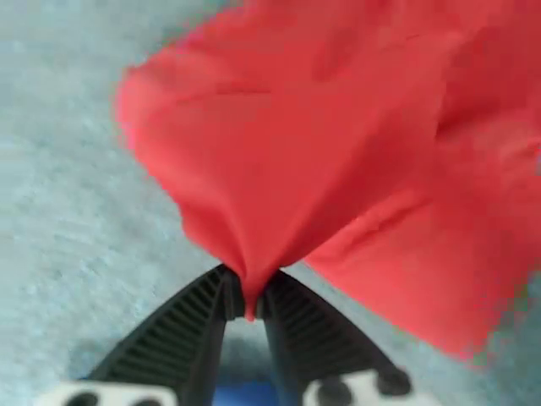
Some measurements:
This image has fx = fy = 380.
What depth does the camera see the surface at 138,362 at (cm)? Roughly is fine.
8 cm
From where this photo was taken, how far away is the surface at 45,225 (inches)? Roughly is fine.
11 in
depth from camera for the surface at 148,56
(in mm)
249 mm
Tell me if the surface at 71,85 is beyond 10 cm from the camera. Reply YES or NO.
YES
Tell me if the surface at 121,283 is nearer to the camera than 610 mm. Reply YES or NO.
YES
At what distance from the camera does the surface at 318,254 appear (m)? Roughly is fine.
0.22 m
